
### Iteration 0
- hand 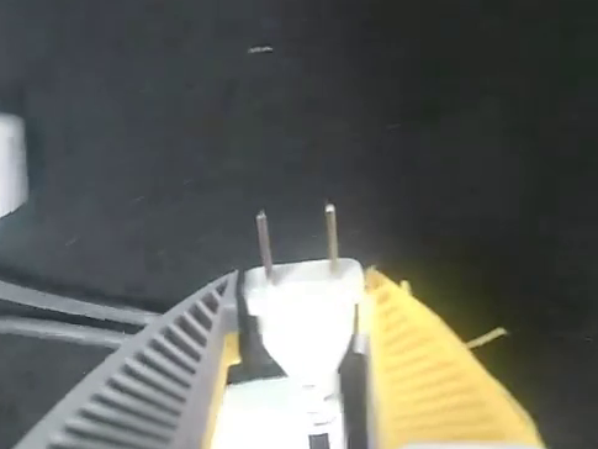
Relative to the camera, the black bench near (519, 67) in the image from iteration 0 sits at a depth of 173 millimetres.

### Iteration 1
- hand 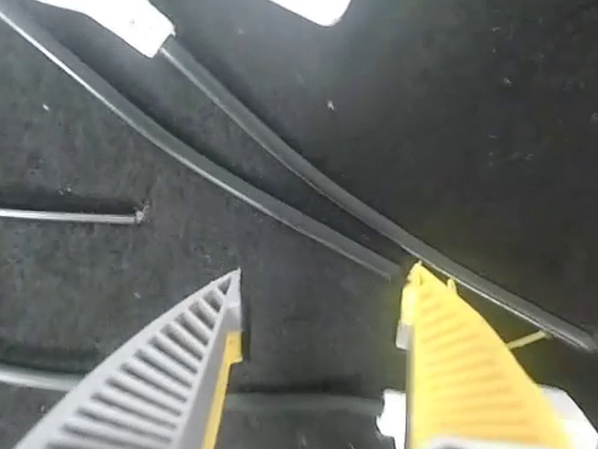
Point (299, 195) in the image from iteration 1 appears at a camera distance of 142 millimetres.
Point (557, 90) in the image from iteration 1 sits 137 millimetres from the camera.
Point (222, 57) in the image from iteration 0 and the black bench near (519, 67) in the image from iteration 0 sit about 92 millimetres from each other.
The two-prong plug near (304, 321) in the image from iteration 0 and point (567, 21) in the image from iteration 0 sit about 123 millimetres from each other.
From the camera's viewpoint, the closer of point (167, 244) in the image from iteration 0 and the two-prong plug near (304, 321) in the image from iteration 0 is the two-prong plug near (304, 321) in the image from iteration 0.
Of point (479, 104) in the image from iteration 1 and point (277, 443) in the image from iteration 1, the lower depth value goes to point (479, 104) in the image from iteration 1.
